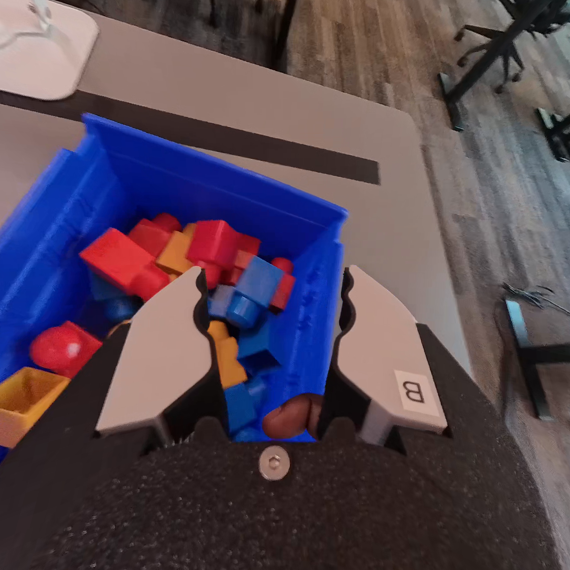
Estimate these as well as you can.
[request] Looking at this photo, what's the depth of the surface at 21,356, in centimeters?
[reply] Around 17.3 cm
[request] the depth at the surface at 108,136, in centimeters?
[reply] Around 19.1 cm
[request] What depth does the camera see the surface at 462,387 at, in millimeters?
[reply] Around 70 mm
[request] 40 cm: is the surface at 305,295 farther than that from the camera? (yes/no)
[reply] No
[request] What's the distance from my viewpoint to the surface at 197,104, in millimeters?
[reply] Around 347 mm
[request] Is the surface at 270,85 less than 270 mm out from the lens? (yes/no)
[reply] No
